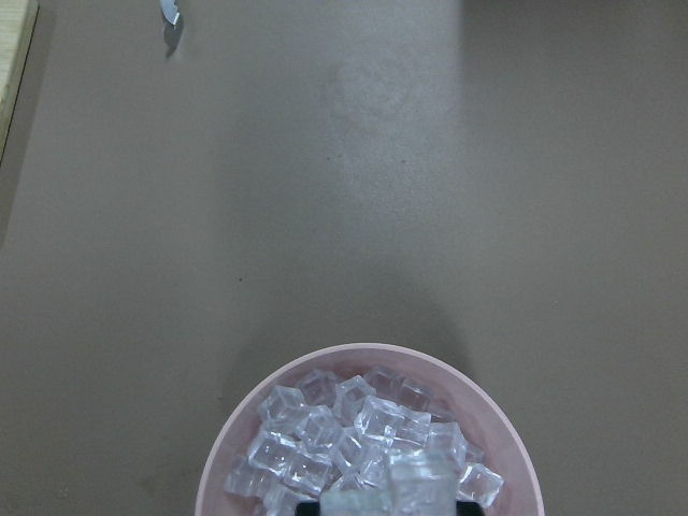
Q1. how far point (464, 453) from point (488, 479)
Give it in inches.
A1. My estimate is 0.8 in.

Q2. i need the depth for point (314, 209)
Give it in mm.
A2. 428 mm, roughly.

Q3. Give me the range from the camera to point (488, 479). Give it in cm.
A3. Approximately 31.7 cm.

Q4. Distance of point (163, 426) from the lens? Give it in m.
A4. Point (163, 426) sits about 0.389 m away.

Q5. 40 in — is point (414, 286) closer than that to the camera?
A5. Yes.

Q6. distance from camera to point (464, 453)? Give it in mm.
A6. Close to 325 mm.

